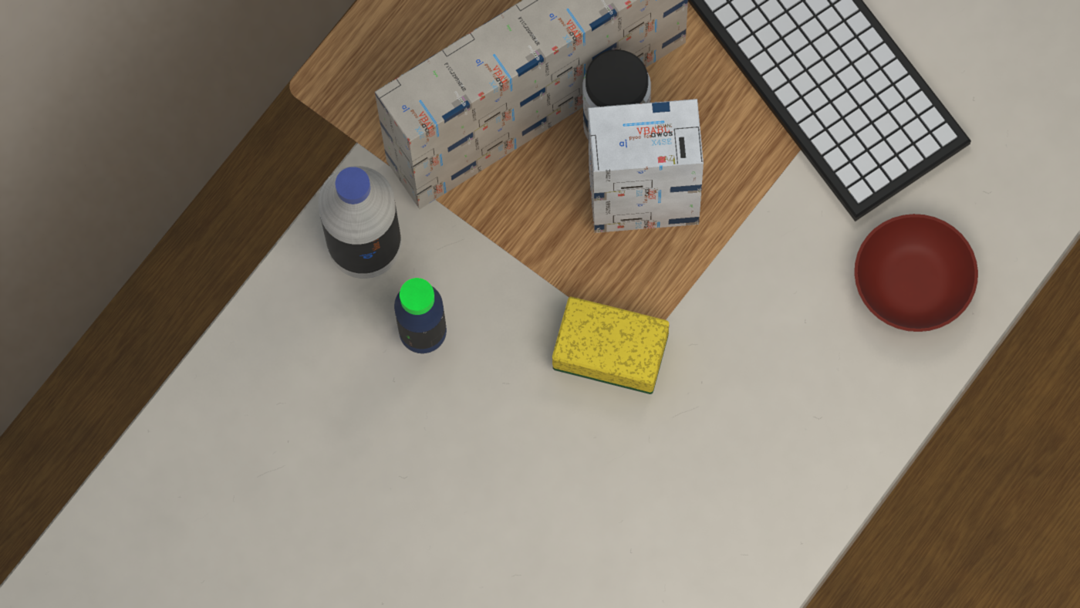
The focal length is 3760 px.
The z-distance from the camera to the box at column 645, row 165 is 10.7 ft.
The camera depth at the keyboard at column 838, row 92 is 11.3 ft.
The camera sees the sponge at column 610, row 345 at a depth of 11.0 ft.
By my estimate, the spot at column 302, row 201 is 14.3 ft from the camera.
The camera depth at the bowl at column 916, row 272 is 11.2 ft.
